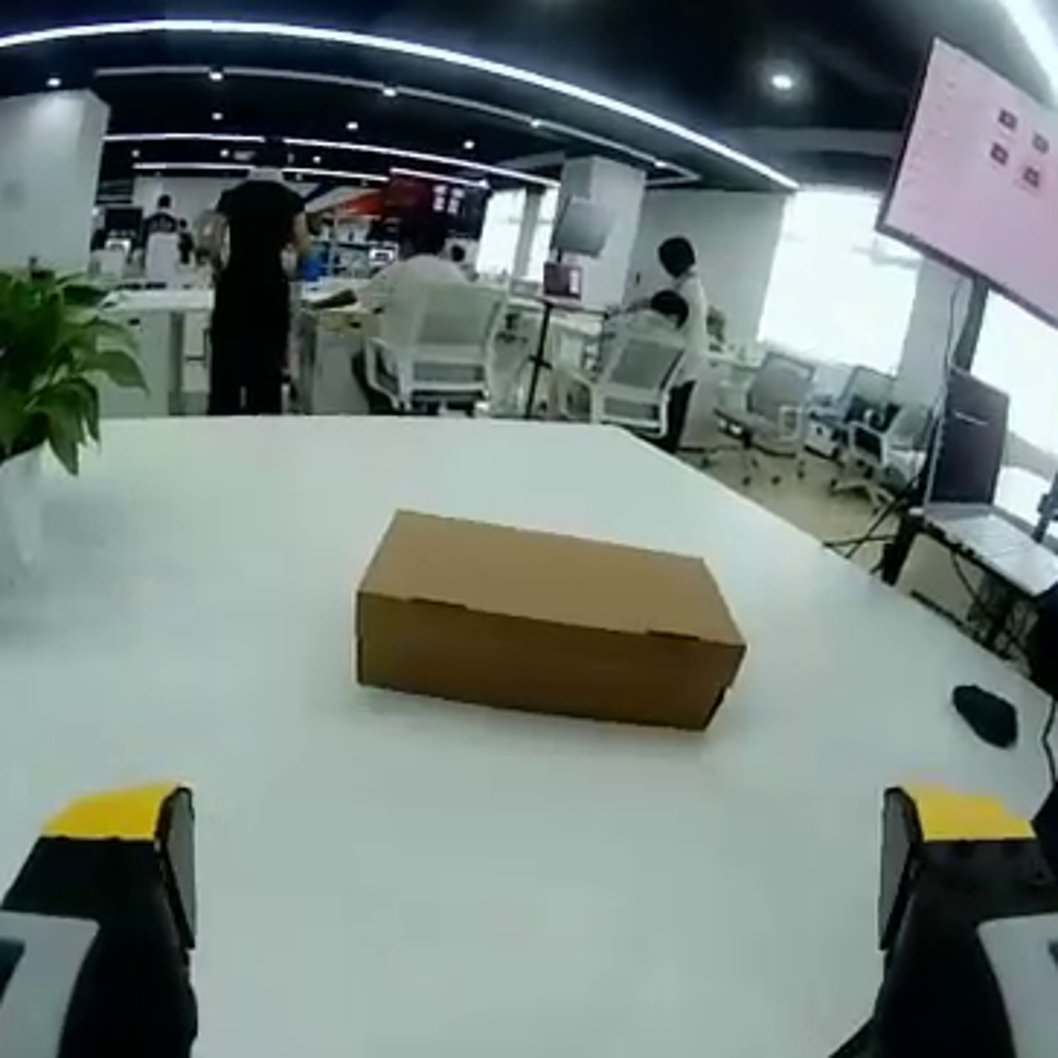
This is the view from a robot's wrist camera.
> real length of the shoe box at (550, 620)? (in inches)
11.3 in.
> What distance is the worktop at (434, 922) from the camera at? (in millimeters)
288 mm.
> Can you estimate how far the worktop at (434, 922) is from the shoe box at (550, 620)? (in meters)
0.222 m.
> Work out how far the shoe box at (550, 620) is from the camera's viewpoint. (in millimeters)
433 mm.
